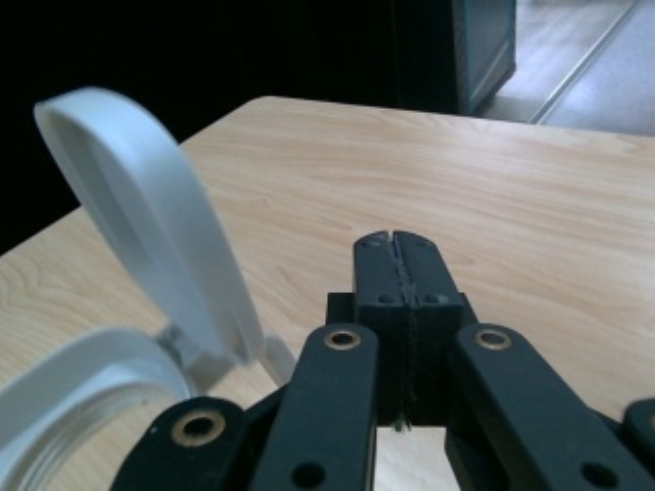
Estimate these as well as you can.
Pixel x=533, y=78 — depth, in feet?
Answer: 6.2 feet
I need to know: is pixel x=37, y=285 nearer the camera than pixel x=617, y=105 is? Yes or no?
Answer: yes
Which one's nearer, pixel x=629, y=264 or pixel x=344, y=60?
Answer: pixel x=629, y=264
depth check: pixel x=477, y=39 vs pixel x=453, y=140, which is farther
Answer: pixel x=477, y=39
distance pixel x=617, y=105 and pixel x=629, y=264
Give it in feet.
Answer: 5.5 feet
